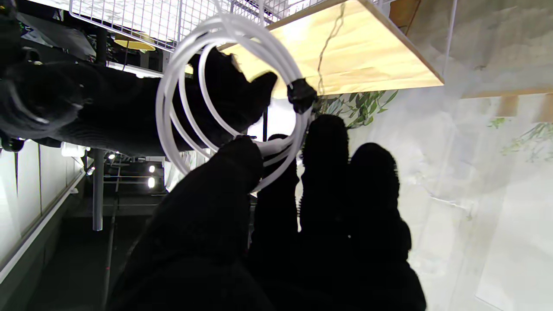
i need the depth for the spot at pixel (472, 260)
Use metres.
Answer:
0.413 m
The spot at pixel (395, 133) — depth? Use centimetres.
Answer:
59.7 cm
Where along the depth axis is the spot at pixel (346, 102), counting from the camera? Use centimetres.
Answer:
78.0 cm
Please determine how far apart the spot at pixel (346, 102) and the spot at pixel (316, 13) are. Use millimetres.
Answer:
629 mm
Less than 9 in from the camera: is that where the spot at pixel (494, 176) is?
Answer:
no
